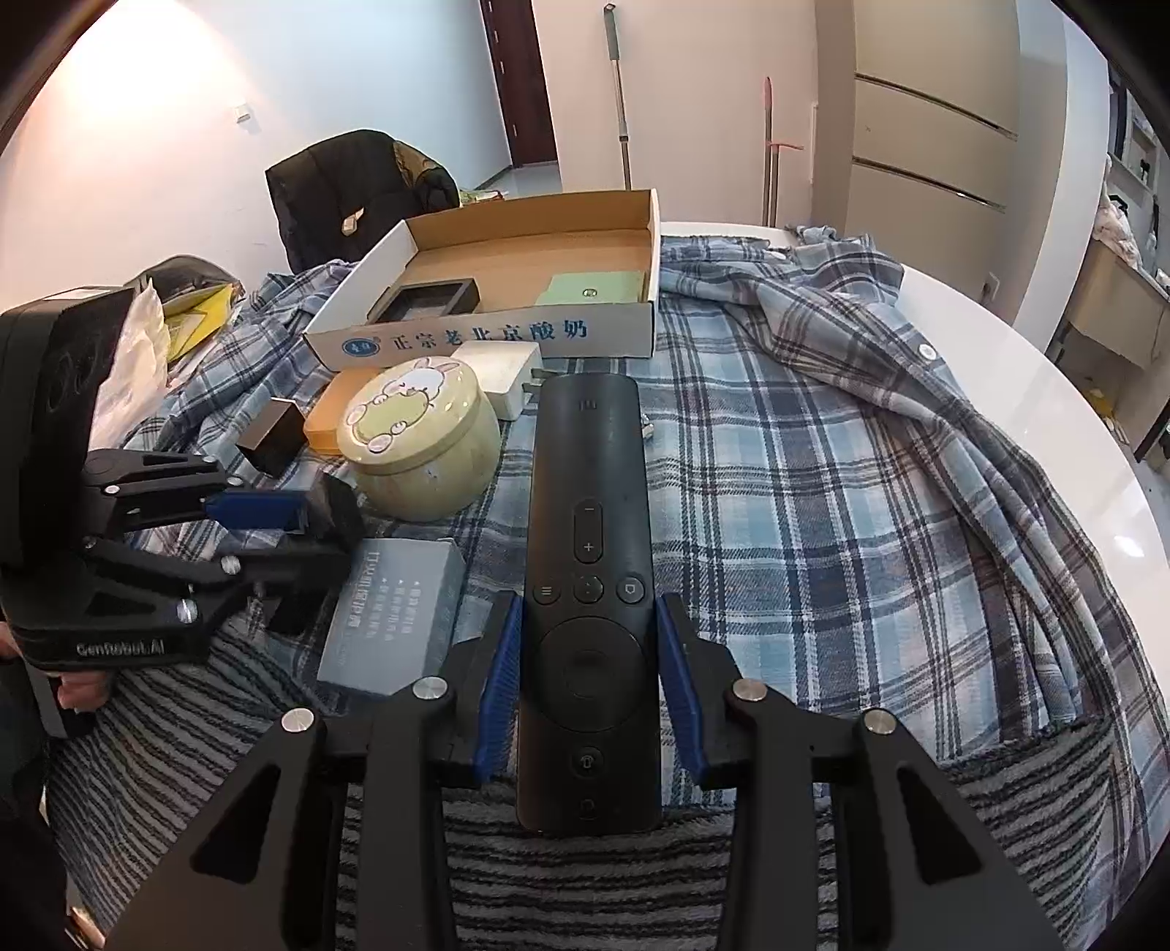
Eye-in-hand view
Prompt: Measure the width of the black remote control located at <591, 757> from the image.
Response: It's about 3.5 cm across.

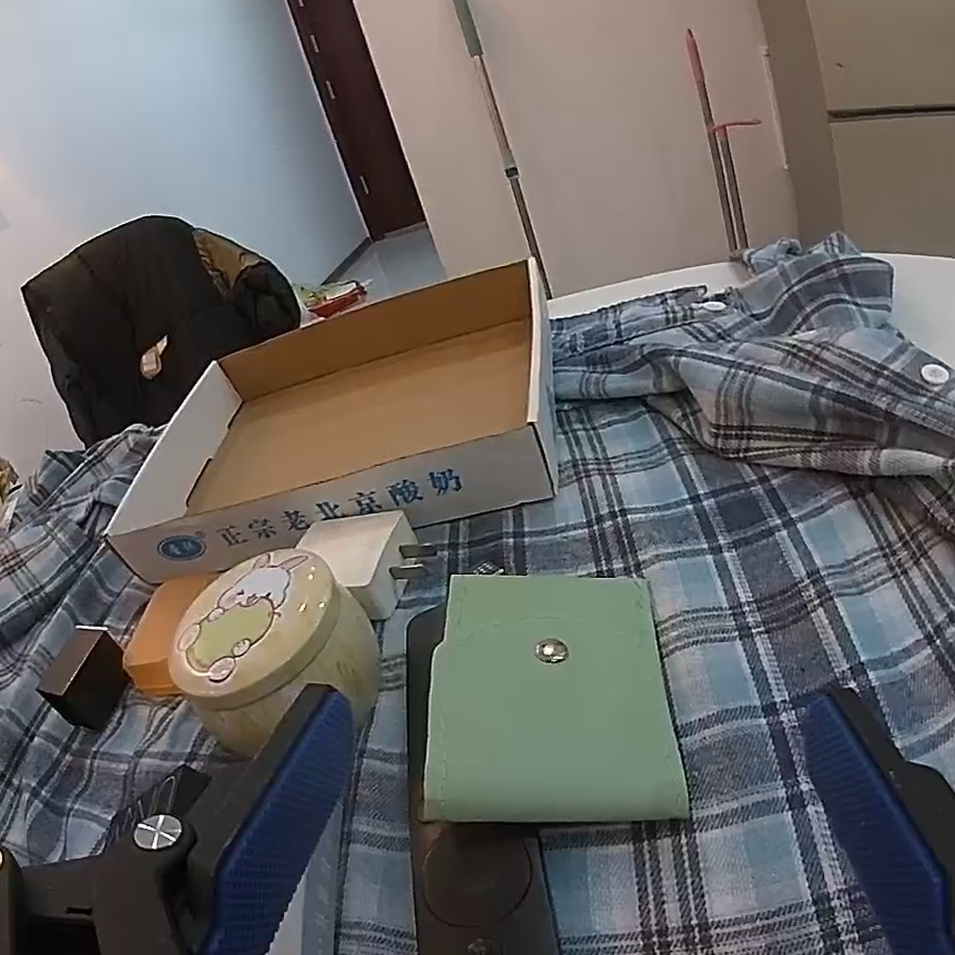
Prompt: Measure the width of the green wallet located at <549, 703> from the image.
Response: It's about 6.9 cm across.

